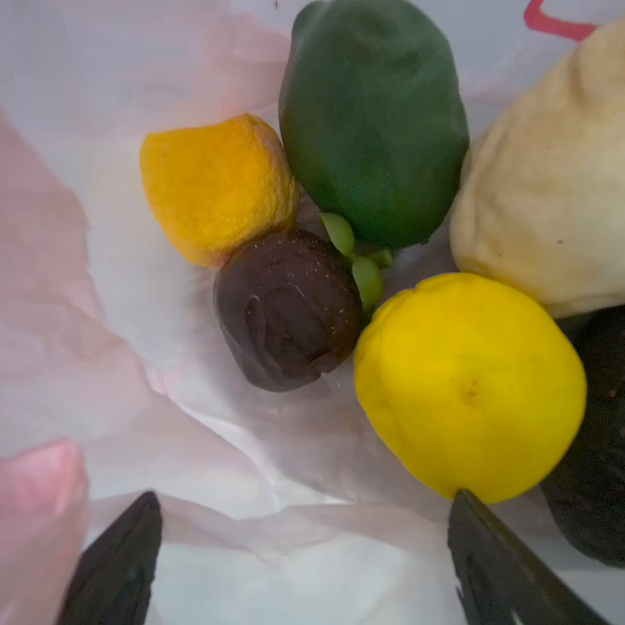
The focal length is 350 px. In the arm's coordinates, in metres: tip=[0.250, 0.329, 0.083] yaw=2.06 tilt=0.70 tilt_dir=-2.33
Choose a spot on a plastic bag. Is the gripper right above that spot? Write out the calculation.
Plastic bag: at (270, 478)
Spot straight below the gripper: (337, 460)
Gap right in the picture ≈ -0.032 m
Gap up in the picture ≈ -0.008 m
Picture right, in the arm's axes = (cos(yaw), sin(yaw)) = (cos(2.06), sin(2.06)) = (-0.470, 0.883)
Picture up, in the arm's axes = (-sin(yaw), cos(yaw)) = (-0.883, -0.470)
Move = gap right × picture right + gap up × picture up = -0.032 × (-0.470, 0.883) + (-0.008) × (-0.883, -0.470) = (0.022, -0.024) m
New position = tip + move = (0.250, 0.329) + (0.022, -0.024) = (0.272, 0.305) m
Distance to move = √(0.022² + (-0.024)²) = 0.033 m
Lined up (within 0.02 m)? 0.033 ≥ 0.02, so no
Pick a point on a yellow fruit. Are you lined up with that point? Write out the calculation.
Yellow fruit: at (468, 365)
Spot straight below the gripper: (337, 460)
Gap right in the picture ≈ 0.043 m
Gap up in the picture ≈ 0.035 m
Picture right, in the arm's axes = (cos(yaw), sin(yaw)) = (cos(2.06), sin(2.06)) = (-0.470, 0.883)
Picture up, in the arm's axes = (-sin(yaw), cos(yaw)) = (-0.883, -0.470)
Move = gap right × picture right + gap up × picture up = 0.043 × (-0.470, 0.883) + 0.035 × (-0.883, -0.470) = (-0.051, 0.022) m
New position = tip + move = (0.250, 0.329) + (-0.051, 0.022) = (0.199, 0.351) m
Distance to move = √((-0.051)² + 0.022²) = 0.056 m
Lined up (within 0.02 m)? 0.056 ≥ 0.02, so no
